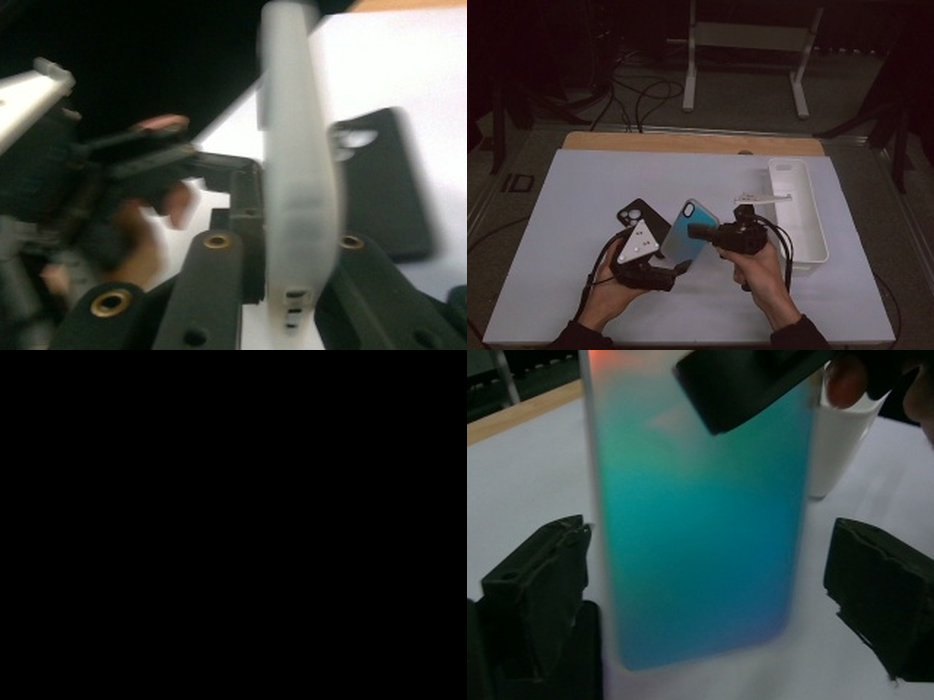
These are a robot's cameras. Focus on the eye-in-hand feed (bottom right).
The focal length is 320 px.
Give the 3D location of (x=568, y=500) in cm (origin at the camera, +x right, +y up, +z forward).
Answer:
(-12.8, 2.4, 30.4)

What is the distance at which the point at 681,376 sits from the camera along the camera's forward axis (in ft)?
0.281

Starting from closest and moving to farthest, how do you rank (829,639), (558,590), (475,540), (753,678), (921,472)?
(558,590) → (753,678) → (829,639) → (475,540) → (921,472)

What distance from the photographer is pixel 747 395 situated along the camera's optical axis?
0.086 metres

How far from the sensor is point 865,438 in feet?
1.368

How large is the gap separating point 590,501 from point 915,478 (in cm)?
34.4

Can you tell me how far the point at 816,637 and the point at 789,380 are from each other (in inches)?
7.26

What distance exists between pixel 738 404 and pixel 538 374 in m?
2.495

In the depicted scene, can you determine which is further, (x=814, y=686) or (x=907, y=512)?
(x=907, y=512)

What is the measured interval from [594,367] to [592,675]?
6.54 inches

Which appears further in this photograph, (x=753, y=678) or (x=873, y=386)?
(x=753, y=678)

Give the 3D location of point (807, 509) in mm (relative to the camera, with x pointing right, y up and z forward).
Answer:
(101, 15, 313)

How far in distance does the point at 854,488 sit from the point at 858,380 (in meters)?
0.253

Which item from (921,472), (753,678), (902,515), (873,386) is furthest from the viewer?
(921,472)

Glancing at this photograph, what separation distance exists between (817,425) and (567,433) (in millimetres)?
290

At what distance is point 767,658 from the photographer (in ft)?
0.687

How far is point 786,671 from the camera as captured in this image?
0.673 ft

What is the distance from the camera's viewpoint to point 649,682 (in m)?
0.192

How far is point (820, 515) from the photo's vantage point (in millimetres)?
310

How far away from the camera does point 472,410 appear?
170.5 centimetres

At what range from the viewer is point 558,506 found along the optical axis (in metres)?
0.296

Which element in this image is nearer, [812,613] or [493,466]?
[812,613]

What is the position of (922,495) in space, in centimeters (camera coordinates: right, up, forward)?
(22.5, 2.9, 34.2)
